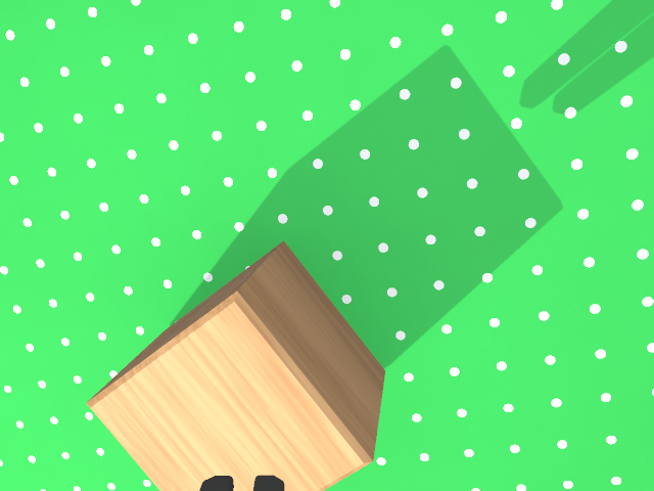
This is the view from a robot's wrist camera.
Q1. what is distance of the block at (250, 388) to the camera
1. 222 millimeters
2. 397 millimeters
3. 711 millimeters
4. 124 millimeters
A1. 4.

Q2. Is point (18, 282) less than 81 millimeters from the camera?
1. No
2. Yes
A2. 1.

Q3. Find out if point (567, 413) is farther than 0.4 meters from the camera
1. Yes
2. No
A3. 2.

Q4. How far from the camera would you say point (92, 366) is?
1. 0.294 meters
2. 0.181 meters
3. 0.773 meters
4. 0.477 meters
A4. 2.

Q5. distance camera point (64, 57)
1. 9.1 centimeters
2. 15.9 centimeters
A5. 2.

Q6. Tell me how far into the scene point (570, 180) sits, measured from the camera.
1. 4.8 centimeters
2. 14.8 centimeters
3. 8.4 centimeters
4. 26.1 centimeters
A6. 2.

